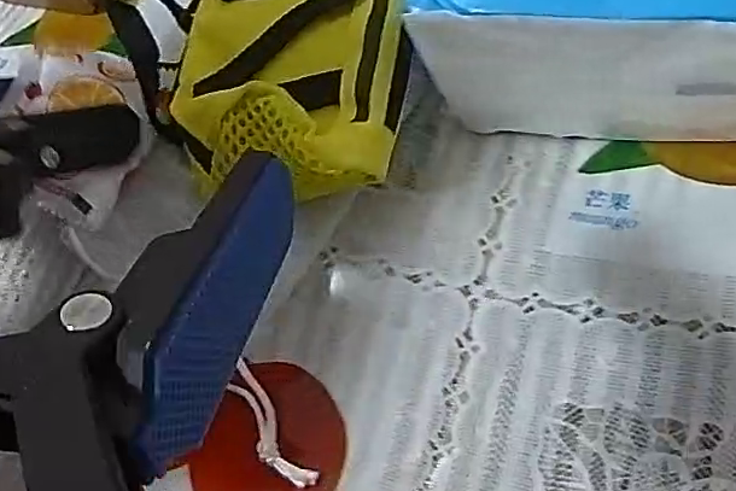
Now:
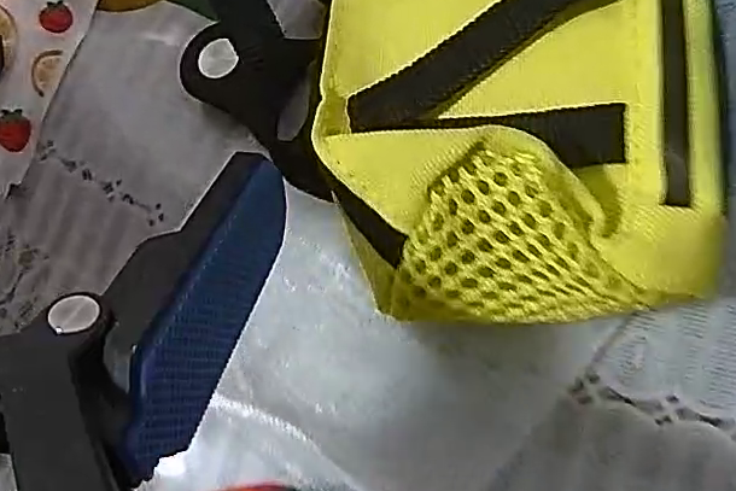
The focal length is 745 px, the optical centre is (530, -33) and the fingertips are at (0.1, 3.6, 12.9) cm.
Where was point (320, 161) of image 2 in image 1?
[176, 123]
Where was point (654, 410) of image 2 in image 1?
[371, 269]
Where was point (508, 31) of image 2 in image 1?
[282, 38]
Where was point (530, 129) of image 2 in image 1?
[286, 90]
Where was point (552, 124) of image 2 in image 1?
[299, 87]
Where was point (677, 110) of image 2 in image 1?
[369, 69]
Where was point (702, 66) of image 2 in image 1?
[389, 44]
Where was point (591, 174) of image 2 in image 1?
[319, 112]
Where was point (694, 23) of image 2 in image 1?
[389, 21]
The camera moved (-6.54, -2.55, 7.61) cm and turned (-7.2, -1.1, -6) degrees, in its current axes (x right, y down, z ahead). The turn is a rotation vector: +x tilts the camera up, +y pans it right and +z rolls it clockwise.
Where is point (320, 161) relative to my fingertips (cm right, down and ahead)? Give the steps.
Match in image 1: (176, 123)
Lens distortion: large, but it mostly cancels out here
With the camera's turn undone = (176, 123) rotated by (7.2, 1.1, 6) degrees = (189, -9)
Disparity in y = -9 - 161 = -170 px
Pixels from centre = -9 - (-33) = 24 px
Depth = (focal length * move down - pixels from centre * move ahead) / disparity = (745 * (-2.55) - 24 * 7.61) / (-170) = (-1899.75 - 182.64) / (-170) = -2082.39 / (-170) = 12.2 cm
Right of the camera ~ -3.6 cm
Down from the camera ~ 3.3 cm
Offset = (right, down, depth) - fingertips = (-3.6, 3.3, 12.2) - (0.1, 3.6, 12.9) = (-3.7, -0.3, -0.7) cm
Between the fingers? maybe
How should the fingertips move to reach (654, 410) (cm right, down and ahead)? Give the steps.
Match in image 1: (371, 269)
Lens distortion: too large to triangulate
Estimated depth ~ 11.2 cm
Right of the camera ~ 2.2 cm
Down from the camera ~ 7.7 cm
Offset = (right, down, depth) - fingertips = (2.2, 7.7, 11.2) - (0.1, 3.6, 12.9) = (2.1, 4.1, -1.7) cm
Between the fingers? no
